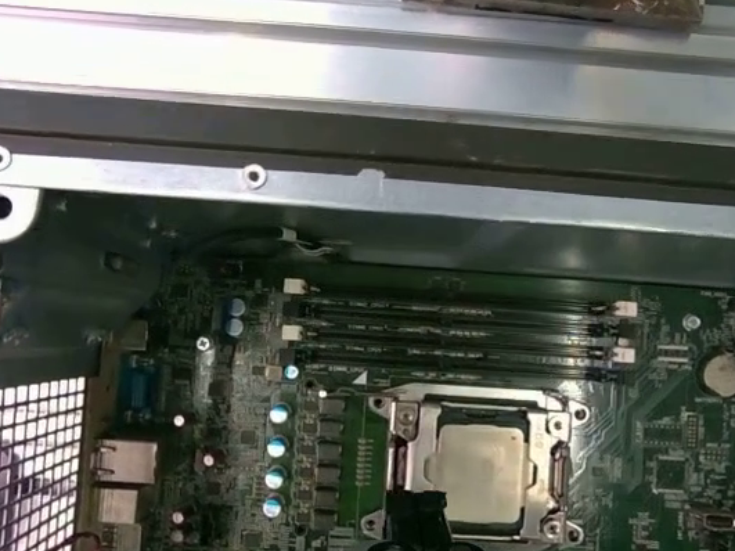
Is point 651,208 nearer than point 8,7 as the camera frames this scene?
Yes

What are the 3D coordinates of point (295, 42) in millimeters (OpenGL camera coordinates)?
(-37, 121, -291)

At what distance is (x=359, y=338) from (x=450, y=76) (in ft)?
0.48

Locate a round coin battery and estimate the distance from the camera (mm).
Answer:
(724,371), 248 mm

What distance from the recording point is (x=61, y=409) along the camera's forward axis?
0.648 ft

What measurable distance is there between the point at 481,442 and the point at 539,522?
4.5 centimetres

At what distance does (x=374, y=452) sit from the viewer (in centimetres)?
24.7

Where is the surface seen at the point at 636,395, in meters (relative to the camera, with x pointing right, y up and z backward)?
(0.126, -0.056, -0.253)

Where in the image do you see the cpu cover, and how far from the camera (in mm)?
(555, 478), 242 mm

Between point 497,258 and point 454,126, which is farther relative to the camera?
point 497,258

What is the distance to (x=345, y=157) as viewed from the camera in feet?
0.36

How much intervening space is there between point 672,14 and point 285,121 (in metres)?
0.27

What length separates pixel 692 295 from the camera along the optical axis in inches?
10.13

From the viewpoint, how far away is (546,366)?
0.825ft

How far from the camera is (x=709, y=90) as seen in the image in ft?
0.96

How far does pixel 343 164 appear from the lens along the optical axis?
10.9cm

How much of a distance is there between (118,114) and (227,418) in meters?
0.17

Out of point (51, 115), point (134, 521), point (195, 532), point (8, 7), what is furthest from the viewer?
point (8, 7)

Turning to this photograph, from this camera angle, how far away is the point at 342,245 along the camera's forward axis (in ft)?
0.76
